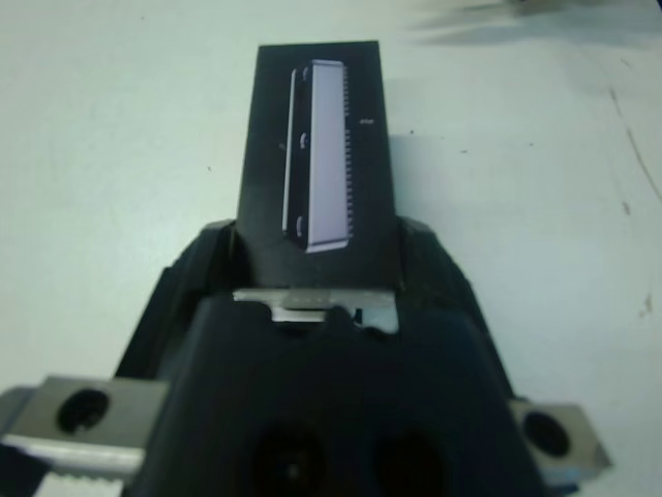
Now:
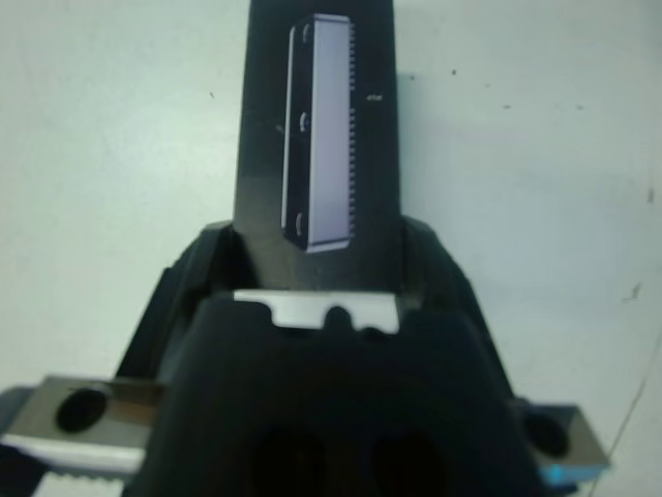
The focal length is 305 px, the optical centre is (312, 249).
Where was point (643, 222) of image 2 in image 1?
[628, 232]
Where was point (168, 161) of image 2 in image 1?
[164, 226]
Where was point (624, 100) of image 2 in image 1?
[568, 133]
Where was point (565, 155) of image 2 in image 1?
[528, 183]
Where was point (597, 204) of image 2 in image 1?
[574, 221]
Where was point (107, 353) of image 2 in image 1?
hidden
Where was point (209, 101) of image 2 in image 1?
[204, 176]
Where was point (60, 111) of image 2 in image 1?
[75, 195]
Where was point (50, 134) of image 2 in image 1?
[62, 214]
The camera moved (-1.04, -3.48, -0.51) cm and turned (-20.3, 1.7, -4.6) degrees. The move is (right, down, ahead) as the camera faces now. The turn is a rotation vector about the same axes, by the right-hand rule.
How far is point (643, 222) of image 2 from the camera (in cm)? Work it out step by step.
In image 1: (628, 232)
Lens distortion: too large to triangulate
Estimated depth ≈ 15.0 cm
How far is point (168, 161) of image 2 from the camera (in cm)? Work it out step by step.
In image 1: (164, 226)
Lens distortion: small
Corrected for the turn = (164, 226) rotated by (20.3, -1.7, 4.6) degrees = (143, 94)
Disparity in y = 94 - 161 = -67 px
Pixels from centre = 94 - 249 = -155 px
Depth = (focal length × move down - pixels from centre × move ahead) / disparity = (305 × (-3.48) - (-155) × (-0.51)) / (-67) = (-1061.4 - 79.05) / (-67) = -1140.45 / (-67) = 17.0 cm
